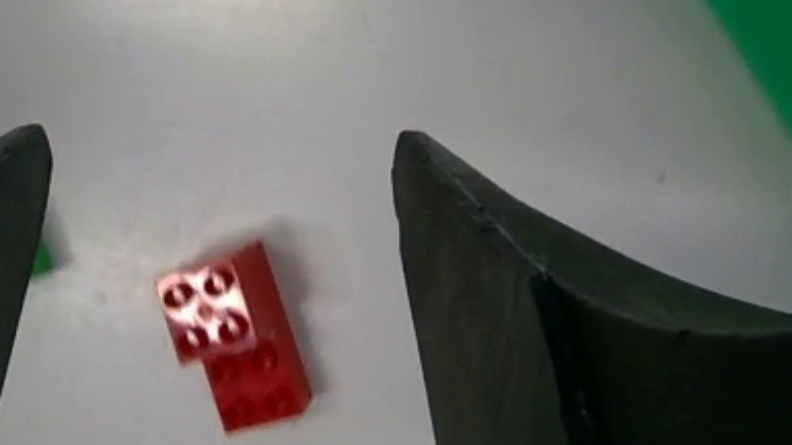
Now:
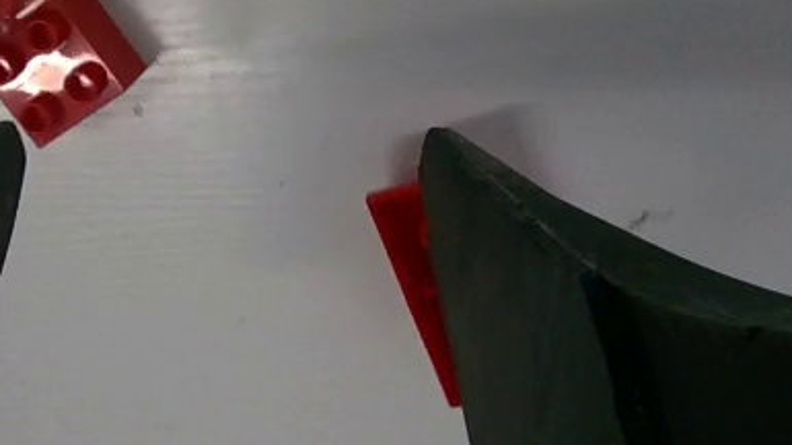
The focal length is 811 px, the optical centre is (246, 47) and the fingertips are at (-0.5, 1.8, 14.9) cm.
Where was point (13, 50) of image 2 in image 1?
[236, 365]
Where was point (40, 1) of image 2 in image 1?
[265, 337]
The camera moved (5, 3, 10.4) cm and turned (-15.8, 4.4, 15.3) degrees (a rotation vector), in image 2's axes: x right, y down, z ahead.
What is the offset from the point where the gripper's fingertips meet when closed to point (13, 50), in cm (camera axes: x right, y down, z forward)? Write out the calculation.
Match in image 1: (236, 365)
Lens distortion: small
With the camera's turn undone = (236, 365) rotated by (15.8, -4.4, -15.3) degrees = (227, 129)
Disparity in x = 227 − 13 = 214 px
Pixels from centre = 227 − 246 = -19 px
Depth = (focal length × move right − pixels from centre × move ahead) ÷ disparity = (811 × 5 − (-19) × 10.4) ÷ 214 = (4055 − (-197.6)) ÷ 214 = 4252.6 ÷ 214 = 19.9 cm
Right of the camera = (x − centre x) × depth ÷ focal length = (13 − 246) × 19.9 ÷ 811 = -5.7 cm
Down from the camera = (y − centre y) × depth ÷ focal length = (50 − 47) × 19.9 ÷ 811 = 0.1 cm
Offset = (right, down, depth) − fingertips = (-5.7, 0.1, 19.9) − (-0.5, 1.8, 14.9) = (-5.2, -1.7, 5.0) cm
Between the fingers? no
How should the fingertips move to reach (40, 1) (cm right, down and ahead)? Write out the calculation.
Match in image 1: (265, 337)
Lens distortion: small
With the camera's turn undone = (265, 337) rotated by (15.8, -4.4, -15.3) degrees = (247, 98)
Disparity in x = 247 − 40 = 207 px
Pixels from centre = 247 − 246 = 1 px
Depth = (focal length × move right − pixels from centre × move ahead) ÷ disparity = (811 × 5 − 1 × 10.4) ÷ 207 = (4055 − 10.4) ÷ 207 = 4044.6 ÷ 207 = 19.5 cm
Right of the camera = (x − centre x) × depth ÷ focal length = (40 − 246) × 19.5 ÷ 811 = -5.0 cm
Down from the camera = (y − centre y) × depth ÷ focal length = (1 − 47) × 19.5 ÷ 811 = -1.1 cm
Offset = (right, down, depth) − fingertips = (-5.0, -1.1, 19.5) − (-0.5, 1.8, 14.9) = (-4.5, -2.9, 4.6) cm
Between the fingers? no
